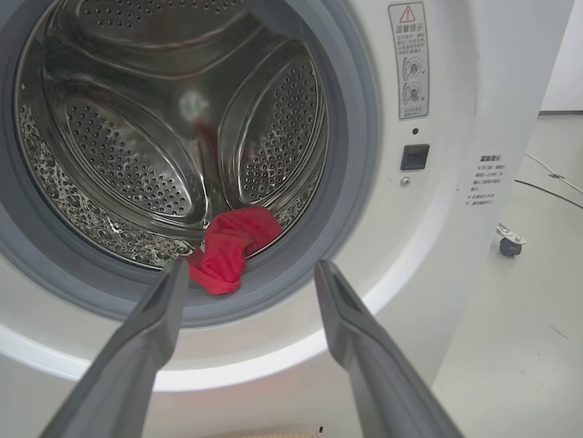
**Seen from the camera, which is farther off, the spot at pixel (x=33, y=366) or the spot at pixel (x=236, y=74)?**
The spot at pixel (x=236, y=74).

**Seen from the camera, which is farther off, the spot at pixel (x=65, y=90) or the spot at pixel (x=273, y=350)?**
The spot at pixel (x=65, y=90).

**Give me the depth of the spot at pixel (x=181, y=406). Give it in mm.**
About 321 millimeters.

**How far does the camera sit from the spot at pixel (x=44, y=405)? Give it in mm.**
About 274 millimeters.

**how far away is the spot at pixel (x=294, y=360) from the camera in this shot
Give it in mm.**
About 313 millimeters.

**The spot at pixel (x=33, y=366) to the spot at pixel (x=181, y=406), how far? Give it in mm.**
About 152 millimeters.

